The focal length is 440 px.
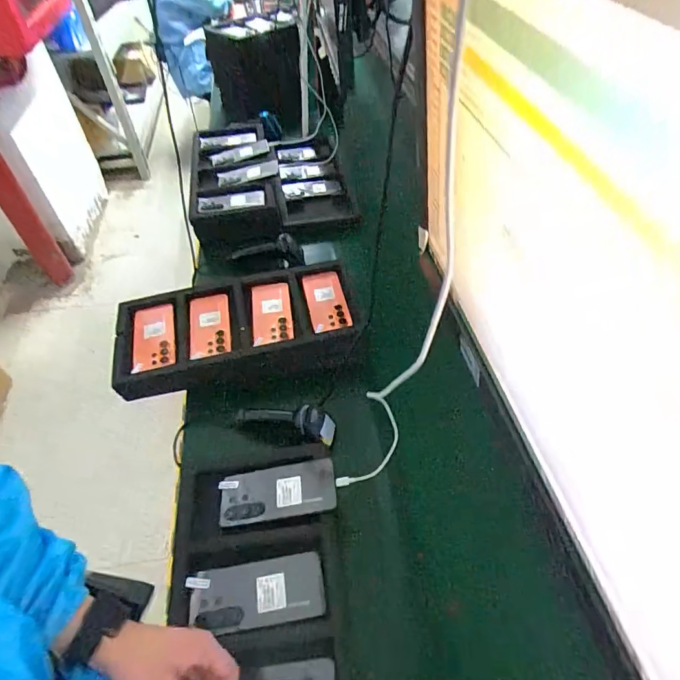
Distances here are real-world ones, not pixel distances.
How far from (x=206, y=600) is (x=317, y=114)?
1.31 m

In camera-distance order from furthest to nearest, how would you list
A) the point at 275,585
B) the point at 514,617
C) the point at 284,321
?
the point at 284,321 → the point at 275,585 → the point at 514,617

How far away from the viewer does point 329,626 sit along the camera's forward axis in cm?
52.8

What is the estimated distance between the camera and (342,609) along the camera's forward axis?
539mm

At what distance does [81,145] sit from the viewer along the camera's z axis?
2.33m

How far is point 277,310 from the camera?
887mm

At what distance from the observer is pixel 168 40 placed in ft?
7.53

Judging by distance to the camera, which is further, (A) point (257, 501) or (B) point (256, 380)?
(B) point (256, 380)

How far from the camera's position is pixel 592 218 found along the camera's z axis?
13.39 inches

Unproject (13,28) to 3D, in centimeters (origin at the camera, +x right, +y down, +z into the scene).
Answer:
(-104.4, -99.5, 141.6)

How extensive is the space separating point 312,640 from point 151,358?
21.09 inches

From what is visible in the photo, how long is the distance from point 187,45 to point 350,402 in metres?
2.16

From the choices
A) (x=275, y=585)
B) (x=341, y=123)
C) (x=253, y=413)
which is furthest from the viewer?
(x=341, y=123)

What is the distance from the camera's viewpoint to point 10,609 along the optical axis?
0.33 metres

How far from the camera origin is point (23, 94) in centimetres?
156.9

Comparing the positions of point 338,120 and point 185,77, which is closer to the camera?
point 338,120

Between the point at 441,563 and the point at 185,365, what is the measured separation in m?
0.54

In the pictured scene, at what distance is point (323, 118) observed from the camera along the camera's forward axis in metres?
1.36

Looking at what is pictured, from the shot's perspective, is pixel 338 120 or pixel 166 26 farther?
pixel 166 26

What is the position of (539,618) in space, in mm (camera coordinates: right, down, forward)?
(221, 308, 477)

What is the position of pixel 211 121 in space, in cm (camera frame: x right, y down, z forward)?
(-70.0, -119.0, 240.6)

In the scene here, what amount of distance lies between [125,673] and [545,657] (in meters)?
0.42

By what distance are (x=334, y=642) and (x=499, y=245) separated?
486mm
